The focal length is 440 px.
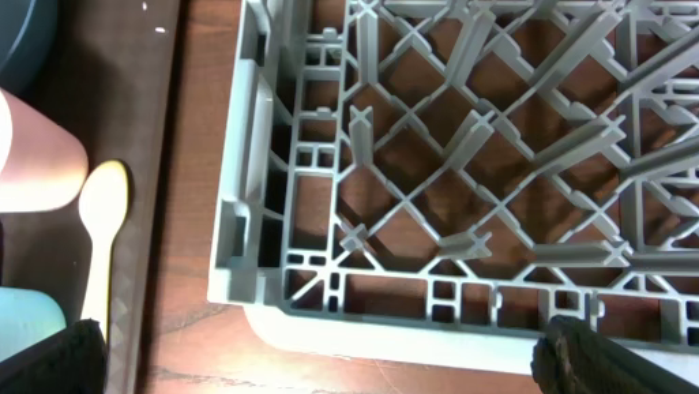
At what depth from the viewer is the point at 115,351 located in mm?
273

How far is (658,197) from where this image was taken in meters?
0.268

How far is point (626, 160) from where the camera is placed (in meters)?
0.268

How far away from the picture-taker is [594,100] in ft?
0.925

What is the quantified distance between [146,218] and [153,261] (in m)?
0.029

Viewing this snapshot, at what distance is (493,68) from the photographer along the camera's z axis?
288 mm

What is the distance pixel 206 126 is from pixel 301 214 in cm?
9.2

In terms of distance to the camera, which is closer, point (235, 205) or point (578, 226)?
point (235, 205)

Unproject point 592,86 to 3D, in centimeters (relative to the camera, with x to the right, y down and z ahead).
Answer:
(14.9, -6.8, 28.3)

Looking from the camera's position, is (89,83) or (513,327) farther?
(89,83)

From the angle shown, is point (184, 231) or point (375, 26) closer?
point (375, 26)

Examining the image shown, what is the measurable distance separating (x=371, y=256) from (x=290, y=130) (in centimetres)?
9.4

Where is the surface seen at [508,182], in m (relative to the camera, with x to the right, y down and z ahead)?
(0.096, -0.009, 0.277)

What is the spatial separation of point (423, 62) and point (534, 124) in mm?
80

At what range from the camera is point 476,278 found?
0.852 ft

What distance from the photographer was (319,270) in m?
0.264

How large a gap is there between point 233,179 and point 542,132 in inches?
7.72

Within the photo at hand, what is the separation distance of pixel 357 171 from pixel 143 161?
147 mm

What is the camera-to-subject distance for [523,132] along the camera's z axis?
0.282m

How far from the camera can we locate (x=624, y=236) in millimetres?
266

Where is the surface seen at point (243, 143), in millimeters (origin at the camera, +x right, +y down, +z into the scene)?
(-47, -23, 190)

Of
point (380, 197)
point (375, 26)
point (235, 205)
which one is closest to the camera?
point (235, 205)

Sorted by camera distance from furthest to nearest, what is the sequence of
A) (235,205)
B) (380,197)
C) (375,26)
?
(380,197) > (375,26) > (235,205)
